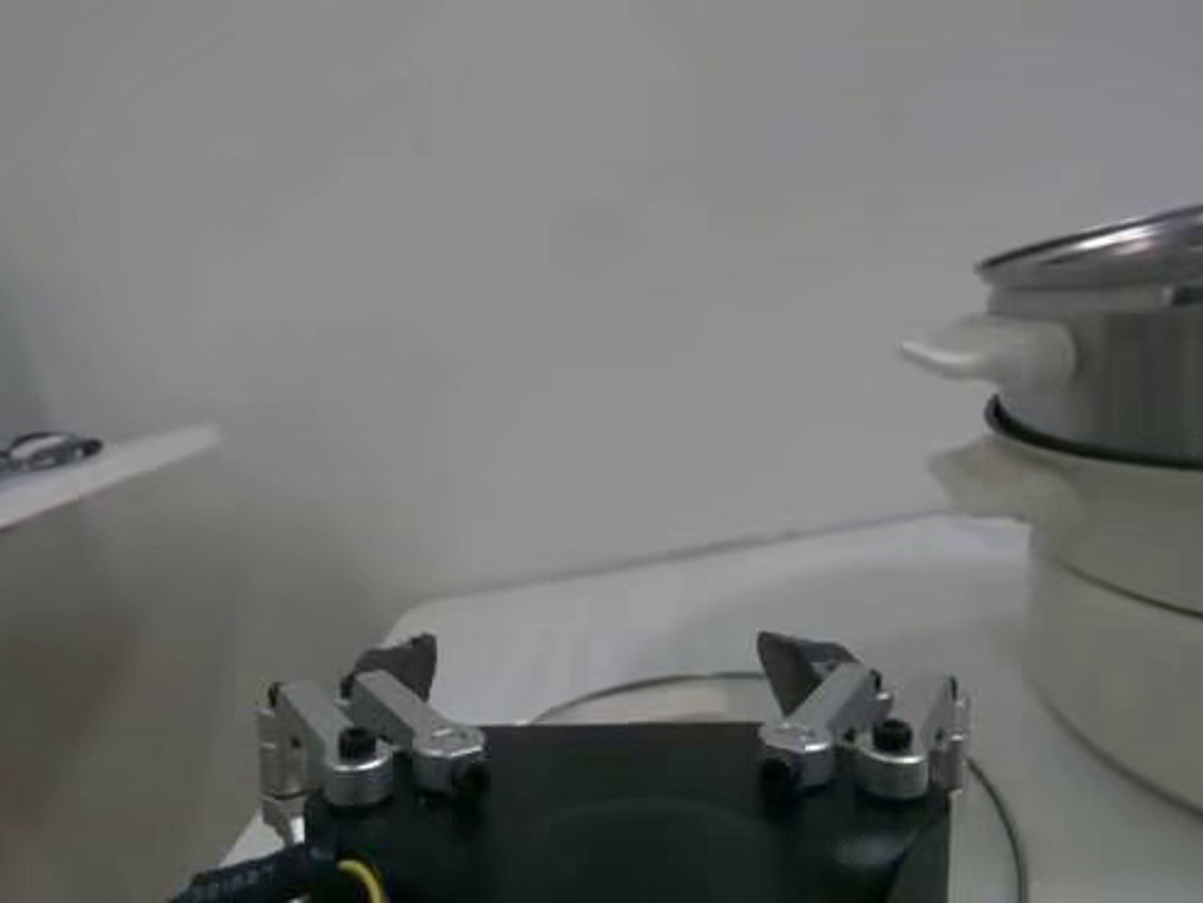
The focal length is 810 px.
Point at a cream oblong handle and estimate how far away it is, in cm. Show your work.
Location: (1017, 352)
Edge pixels: (905, 342), (1076, 360)
Span in the image = sqrt((1076 - 905)**2 + (360 - 342)**2) = 172 px
Real span ~ 7.2 cm
Distance from the camera = focal length * real span / span in the image = 810 * 7.2 / 172 = 33.9 cm
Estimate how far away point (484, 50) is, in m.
0.656
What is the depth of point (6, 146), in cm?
73.5
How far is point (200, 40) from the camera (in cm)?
68.8
